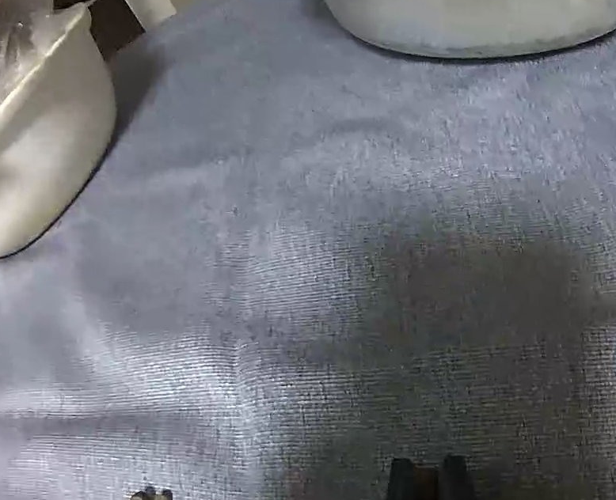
(1) distance camera the surface at (x=290, y=163)
Solution: about 19.9 centimetres
(2) Find the distance between the surface at (x=374, y=65) and the camera.
Solution: about 22.1 centimetres
(3) If you stretched a string from the surface at (x=492, y=93) straight to the surface at (x=15, y=414), how long would it be?
Solution: about 25.2 centimetres
